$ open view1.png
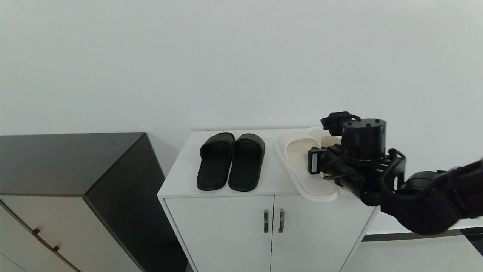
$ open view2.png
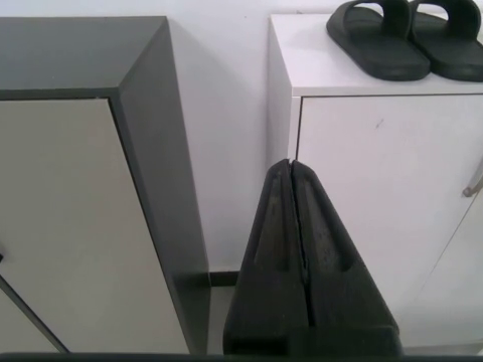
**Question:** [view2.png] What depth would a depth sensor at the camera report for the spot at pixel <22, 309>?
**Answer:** Roughly 60 cm.

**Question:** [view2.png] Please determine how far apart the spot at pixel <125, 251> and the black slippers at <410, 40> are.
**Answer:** I'd say 48 cm.

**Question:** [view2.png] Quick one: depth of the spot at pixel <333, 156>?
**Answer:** 40 cm, roughly.

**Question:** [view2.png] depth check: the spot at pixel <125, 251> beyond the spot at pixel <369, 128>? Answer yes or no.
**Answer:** yes

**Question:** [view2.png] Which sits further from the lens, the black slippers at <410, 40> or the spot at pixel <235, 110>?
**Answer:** The spot at pixel <235, 110> is the more distant one.

